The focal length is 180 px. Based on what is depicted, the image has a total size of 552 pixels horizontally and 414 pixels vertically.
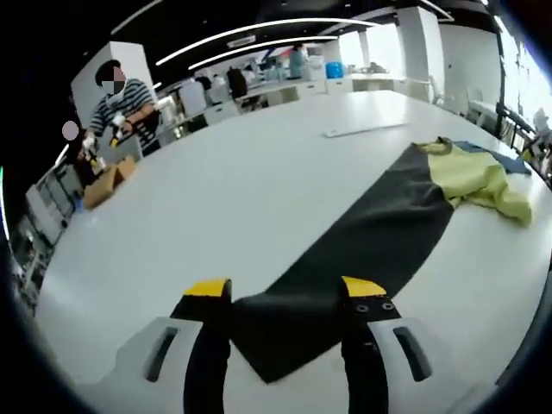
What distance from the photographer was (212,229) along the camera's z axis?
0.262 meters

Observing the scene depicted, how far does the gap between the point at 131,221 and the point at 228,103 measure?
82.92 inches

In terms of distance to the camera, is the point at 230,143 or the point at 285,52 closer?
the point at 230,143

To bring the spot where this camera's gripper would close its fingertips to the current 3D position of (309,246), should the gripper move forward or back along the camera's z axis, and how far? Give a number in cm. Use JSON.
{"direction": "forward", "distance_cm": 8.3}

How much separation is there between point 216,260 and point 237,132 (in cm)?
53.2

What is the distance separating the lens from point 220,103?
76.69 inches

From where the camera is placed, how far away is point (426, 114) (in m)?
0.486

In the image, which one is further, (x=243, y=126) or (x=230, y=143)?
(x=243, y=126)

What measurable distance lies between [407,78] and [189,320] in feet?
11.622

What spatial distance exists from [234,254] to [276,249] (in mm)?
55

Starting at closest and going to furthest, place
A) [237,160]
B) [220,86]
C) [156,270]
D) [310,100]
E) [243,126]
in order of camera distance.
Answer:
[156,270] < [237,160] < [243,126] < [310,100] < [220,86]

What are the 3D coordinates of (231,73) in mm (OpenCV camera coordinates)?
(-605, -1514, 1681)

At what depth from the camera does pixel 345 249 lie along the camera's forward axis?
19.1cm

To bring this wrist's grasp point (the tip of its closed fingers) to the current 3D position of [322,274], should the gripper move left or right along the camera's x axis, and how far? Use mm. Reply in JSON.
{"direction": "right", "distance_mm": 42}

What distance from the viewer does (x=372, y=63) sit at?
3.301 metres

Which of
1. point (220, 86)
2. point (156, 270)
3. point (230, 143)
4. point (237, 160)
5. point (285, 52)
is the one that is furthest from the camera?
point (285, 52)

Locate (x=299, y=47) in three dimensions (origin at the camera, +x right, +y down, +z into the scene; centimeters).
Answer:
(51.4, -490.8, 419.9)

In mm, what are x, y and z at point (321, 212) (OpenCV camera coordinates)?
(51, 12, 244)

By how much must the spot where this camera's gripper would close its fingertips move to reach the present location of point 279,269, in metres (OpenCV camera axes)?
(-0.001, 0.022, 0.067)

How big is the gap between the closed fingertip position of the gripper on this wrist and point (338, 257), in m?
0.089

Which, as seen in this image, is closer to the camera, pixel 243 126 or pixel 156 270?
pixel 156 270

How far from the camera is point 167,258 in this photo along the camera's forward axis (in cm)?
23.2

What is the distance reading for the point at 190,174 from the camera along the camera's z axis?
0.436m

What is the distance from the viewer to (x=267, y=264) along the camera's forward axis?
200 millimetres

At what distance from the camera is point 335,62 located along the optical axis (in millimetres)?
1852

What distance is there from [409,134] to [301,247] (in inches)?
16.50

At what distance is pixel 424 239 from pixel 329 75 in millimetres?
2583
